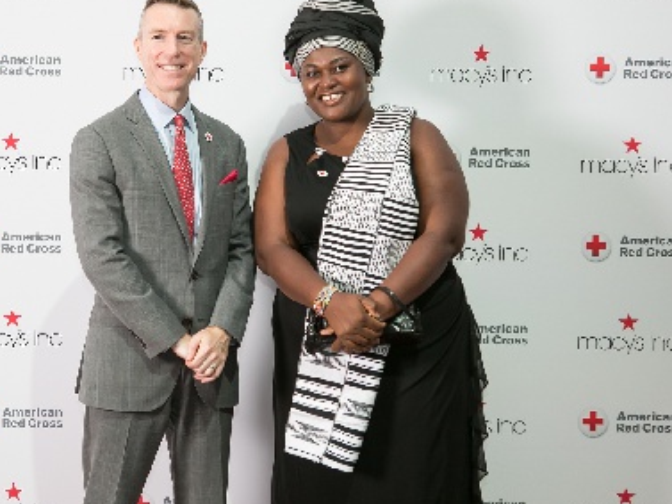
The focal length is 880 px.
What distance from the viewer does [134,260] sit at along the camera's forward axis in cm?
214

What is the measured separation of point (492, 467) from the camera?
2.99m

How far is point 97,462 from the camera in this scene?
7.10 ft

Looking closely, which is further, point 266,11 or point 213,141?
point 266,11

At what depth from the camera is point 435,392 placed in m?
2.29

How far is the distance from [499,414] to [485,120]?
3.22 ft

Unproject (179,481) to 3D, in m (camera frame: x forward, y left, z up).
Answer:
(2.29, 0.41, -0.60)

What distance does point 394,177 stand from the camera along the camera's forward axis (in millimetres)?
2225

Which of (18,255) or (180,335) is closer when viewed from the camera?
(180,335)

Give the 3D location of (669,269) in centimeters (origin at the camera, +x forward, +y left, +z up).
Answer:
(299, -110, -6)

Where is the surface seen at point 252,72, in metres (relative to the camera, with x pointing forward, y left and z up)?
(2.85, 0.27, 0.59)

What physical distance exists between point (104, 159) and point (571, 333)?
1.68m

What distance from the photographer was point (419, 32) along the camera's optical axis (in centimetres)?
289

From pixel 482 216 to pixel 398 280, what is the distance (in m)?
0.88

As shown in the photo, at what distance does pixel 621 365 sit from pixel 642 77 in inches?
37.6

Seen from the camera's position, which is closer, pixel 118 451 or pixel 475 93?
pixel 118 451

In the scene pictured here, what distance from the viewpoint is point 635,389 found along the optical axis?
3007mm

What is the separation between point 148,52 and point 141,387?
2.74 feet

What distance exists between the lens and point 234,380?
2.29 m

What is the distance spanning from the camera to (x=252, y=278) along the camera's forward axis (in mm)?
2299

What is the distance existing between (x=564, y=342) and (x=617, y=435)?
36 centimetres
